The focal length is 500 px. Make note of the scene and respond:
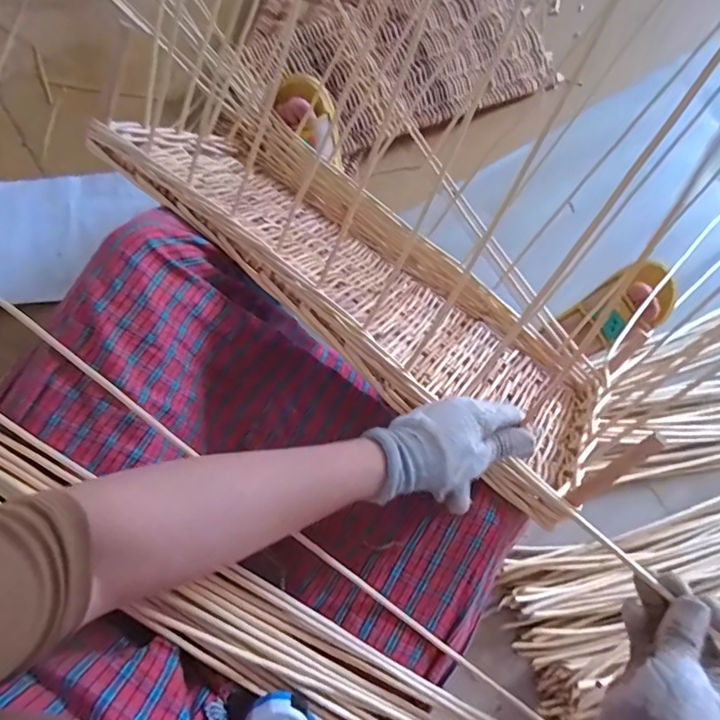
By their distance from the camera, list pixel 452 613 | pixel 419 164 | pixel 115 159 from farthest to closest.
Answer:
pixel 419 164 > pixel 115 159 > pixel 452 613

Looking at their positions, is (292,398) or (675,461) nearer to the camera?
(292,398)

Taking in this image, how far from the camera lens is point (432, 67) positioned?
92.5 centimetres

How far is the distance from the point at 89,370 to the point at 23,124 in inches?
28.64

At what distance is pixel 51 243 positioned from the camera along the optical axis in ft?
2.700

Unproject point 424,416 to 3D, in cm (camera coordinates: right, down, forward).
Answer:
(5.4, 4.7, 41.9)

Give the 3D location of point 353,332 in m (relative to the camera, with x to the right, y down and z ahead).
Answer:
(-0.006, -0.027, 0.485)

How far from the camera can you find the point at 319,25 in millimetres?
899

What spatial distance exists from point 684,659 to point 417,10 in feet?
3.481

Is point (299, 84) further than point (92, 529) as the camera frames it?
Yes

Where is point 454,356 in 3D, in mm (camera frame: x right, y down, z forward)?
(112, -5, 595)

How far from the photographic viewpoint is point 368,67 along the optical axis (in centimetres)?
90.9

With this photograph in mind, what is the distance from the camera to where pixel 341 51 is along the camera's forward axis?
895 mm

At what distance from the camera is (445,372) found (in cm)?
56.0

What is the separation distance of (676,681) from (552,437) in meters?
0.257

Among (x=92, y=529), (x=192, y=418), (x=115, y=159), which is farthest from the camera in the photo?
(x=115, y=159)

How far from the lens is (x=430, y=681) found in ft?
1.401

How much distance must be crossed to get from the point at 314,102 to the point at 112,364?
48.2 centimetres

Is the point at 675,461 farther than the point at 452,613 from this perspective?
Yes

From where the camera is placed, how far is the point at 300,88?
69.5 centimetres

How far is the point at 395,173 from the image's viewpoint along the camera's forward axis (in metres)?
0.891

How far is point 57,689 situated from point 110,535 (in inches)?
4.62

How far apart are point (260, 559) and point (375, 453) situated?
0.237m
